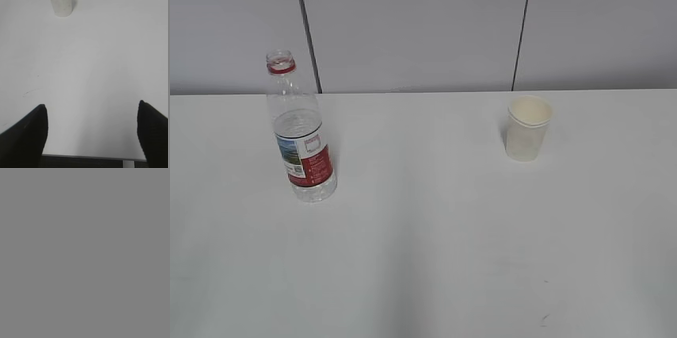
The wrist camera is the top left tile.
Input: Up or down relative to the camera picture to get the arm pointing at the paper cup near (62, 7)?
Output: up
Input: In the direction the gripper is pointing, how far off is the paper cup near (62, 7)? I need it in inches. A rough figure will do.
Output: 17in
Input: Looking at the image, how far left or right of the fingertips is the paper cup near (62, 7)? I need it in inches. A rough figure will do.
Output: 3in to the left
